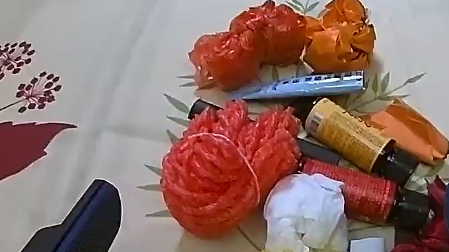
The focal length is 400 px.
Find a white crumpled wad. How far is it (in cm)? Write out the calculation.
Pixel: (309, 213)
Edges: (263, 216), (345, 216)
Span in the image = 345 − 263 = 82 px
Actual span ≈ 3.6 cm
Depth = focal length × actual span / span in the image = 400 × 3.6 / 82 = 17.6 cm
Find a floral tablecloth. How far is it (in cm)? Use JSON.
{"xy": [14, 39], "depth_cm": 31.3}
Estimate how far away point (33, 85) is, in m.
0.27
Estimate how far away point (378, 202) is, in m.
0.19
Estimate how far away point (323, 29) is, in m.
0.28
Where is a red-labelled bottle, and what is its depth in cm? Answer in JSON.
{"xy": [358, 190], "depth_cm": 19.0}
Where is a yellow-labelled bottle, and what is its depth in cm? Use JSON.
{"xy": [352, 137], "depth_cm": 21.9}
